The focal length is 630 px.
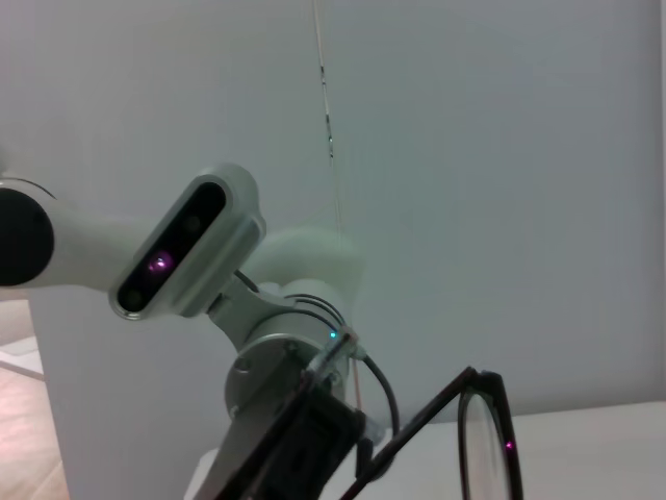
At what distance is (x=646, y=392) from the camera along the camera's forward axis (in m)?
0.826

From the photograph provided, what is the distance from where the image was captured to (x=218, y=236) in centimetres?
31.6

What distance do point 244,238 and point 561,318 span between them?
22.98 inches

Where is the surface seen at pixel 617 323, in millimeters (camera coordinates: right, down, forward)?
(350, 90, 802)

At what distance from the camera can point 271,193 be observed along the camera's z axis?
74.1cm

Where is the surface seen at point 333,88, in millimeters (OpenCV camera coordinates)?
(-7, -186, 716)

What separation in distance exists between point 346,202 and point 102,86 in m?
0.301

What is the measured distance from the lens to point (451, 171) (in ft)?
2.447

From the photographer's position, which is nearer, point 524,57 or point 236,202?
point 236,202

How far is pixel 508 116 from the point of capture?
28.91 inches

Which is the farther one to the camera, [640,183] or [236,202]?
[640,183]

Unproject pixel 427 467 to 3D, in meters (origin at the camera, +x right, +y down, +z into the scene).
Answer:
(0.097, 0.239, 0.705)

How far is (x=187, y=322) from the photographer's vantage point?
0.773m

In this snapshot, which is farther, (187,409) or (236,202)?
(187,409)

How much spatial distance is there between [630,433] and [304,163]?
19.49 inches

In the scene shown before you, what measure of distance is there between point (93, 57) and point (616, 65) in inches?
23.12

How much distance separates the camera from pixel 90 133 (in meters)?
0.716

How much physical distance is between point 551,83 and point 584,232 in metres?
0.184

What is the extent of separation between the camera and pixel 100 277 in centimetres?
35.0

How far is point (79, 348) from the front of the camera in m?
0.774

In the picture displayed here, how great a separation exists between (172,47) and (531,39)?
40.0 centimetres
